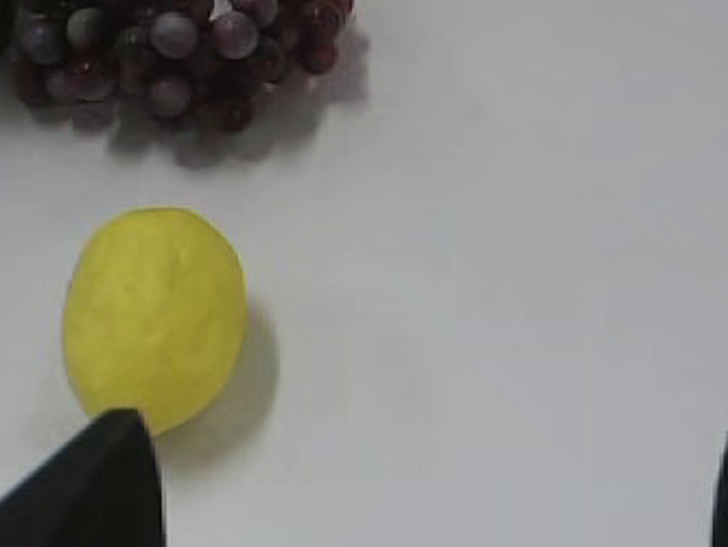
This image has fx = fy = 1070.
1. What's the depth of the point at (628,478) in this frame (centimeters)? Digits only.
36.2
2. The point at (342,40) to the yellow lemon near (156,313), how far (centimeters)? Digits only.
20.7
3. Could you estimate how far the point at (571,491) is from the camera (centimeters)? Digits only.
36.0
